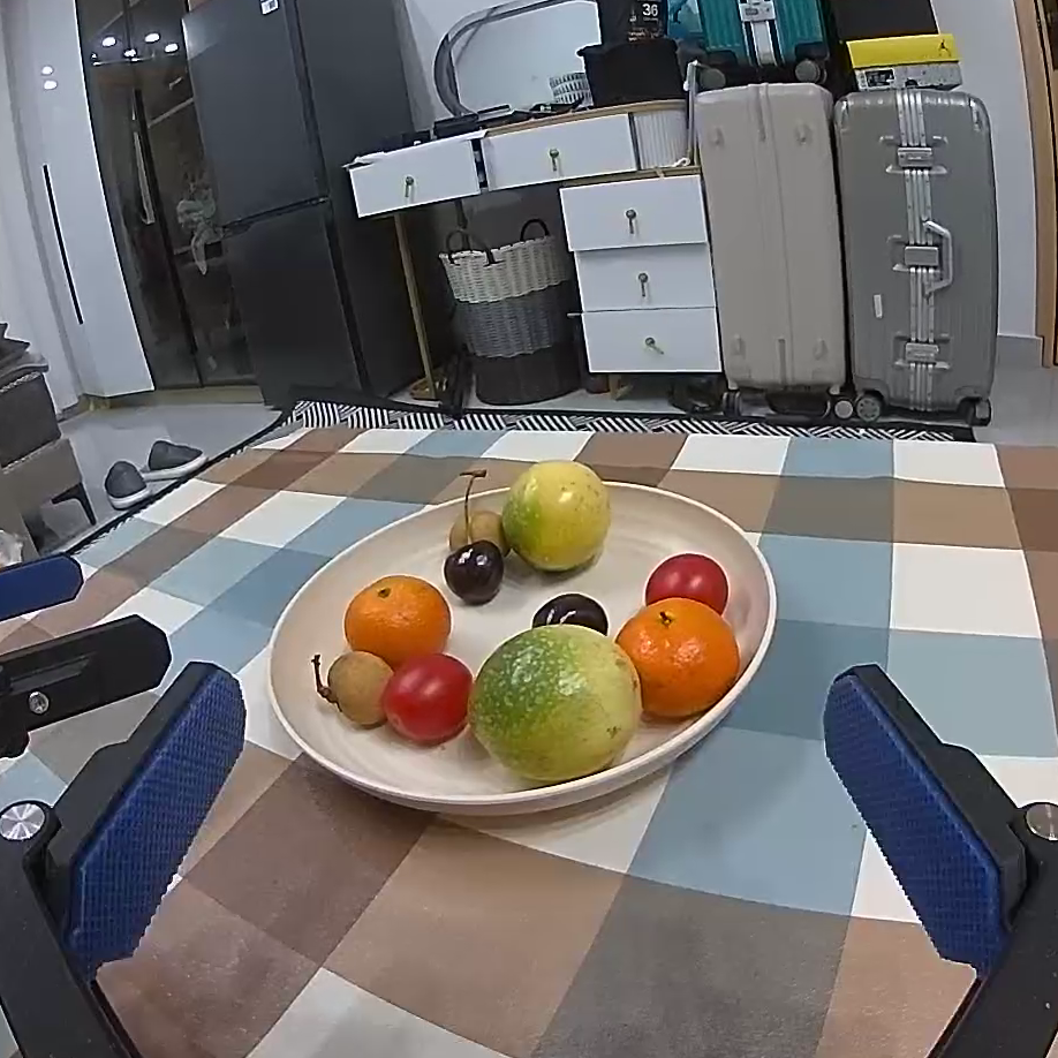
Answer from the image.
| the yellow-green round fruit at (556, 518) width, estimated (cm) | 5 |
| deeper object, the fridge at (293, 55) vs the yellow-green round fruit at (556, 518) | fridge |
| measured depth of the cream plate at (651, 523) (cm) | 38 |
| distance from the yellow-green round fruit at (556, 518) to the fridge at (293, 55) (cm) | 229 |
